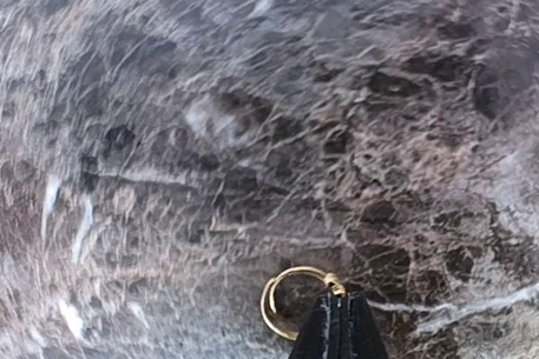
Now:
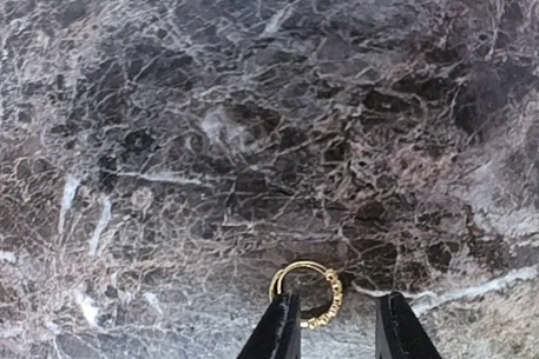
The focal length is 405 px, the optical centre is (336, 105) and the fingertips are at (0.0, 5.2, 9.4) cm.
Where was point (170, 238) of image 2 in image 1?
[154, 244]
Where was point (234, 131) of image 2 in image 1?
[221, 122]
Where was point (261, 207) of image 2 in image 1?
[252, 209]
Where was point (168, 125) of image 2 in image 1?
[150, 119]
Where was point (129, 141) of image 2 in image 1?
[109, 138]
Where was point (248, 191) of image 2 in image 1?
[238, 190]
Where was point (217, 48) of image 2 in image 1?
[202, 32]
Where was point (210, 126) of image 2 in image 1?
[195, 118]
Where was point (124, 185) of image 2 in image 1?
[105, 186]
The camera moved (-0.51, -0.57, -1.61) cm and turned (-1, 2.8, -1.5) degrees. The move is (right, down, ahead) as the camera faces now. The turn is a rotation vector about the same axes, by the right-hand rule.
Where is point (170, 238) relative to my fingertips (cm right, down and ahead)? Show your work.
Same point in image 1: (154, 244)
Lens distortion: noticeable, but triangulation still works here
Corrected for the turn = (154, 244) rotated by (1, -2.8, 1.5) degrees = (127, 234)
Shift in x = 127 - 170 = -43 px
Pixels from centre = 127 - 336 = -209 px
Depth = (focal length * move right - pixels from centre * move ahead) / shift = (405 * (-0.51) - (-209) * (-1.61)) / (-43) = (-206.55 - 336.49) / (-43) = -543.04 / (-43) = 12.6 cm
Right of the camera ≈ -5.7 cm
Down from the camera ≈ 4.6 cm
From the fingertips = (right, down, depth) - fingertips = (-5.7, 4.6, 12.6) - (0.0, 5.2, 9.4) = (-5.7, -0.6, 3.2) cm
Is that point where the fingertips would close? no
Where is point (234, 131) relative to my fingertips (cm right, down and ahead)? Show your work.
Same point in image 1: (221, 122)
Lens distortion: small
Corrected for the turn = (221, 122) rotated by (1, -2.8, 1.5) degrees = (199, 112)
Shift in x = 199 - 234 = -35 px
Pixels from centre = 199 - 336 = -137 px
Depth = (focal length * move right - pixels from centre * move ahead) / shift = (405 * (-0.51) - (-137) * (-1.61)) / (-35) = (-206.55 - 220.57) / (-35) = -427.12 / (-35) = 12.2 cm
Right of the camera = (x - centre x) * depth / focal length = (234 - 336) * 12.2 / 405 = -3.1 cm
Down from the camera = (y - centre y) * depth / focal length = (131 - 105) * 12.2 / 405 = 0.8 cm
From the fingertips = (right, down, depth) - fingertips = (-3.1, 0.8, 12.2) - (0.0, 5.2, 9.4) = (-3.1, -4.4, 2.8) cm
Is that point where the fingertips would close? no
